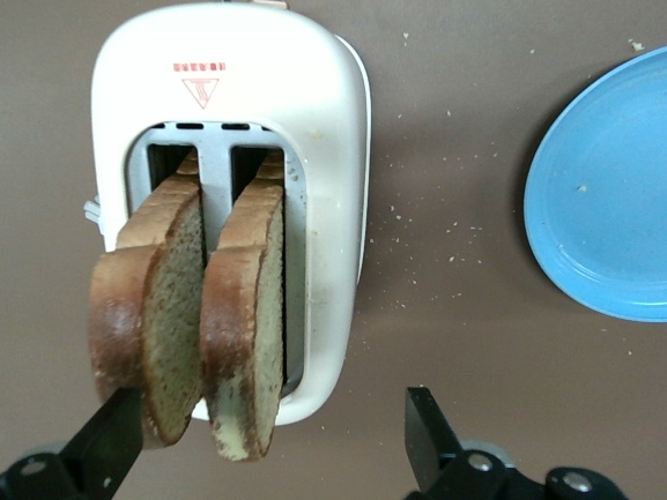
### Report fingertip-to-bread slice at column 242, row 343 range. A rough figure will do.
1 inch

### Report fingertip-to-blue plate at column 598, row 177 range. A rough figure will do.
12 inches

